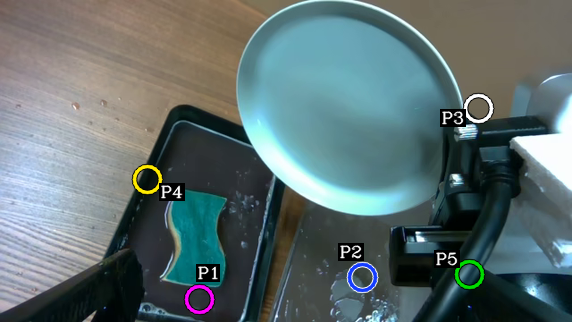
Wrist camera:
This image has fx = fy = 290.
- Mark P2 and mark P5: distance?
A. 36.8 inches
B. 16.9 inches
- B
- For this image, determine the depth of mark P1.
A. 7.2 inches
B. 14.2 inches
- B
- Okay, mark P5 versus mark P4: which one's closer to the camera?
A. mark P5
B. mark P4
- A
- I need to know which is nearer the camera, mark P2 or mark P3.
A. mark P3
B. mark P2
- B
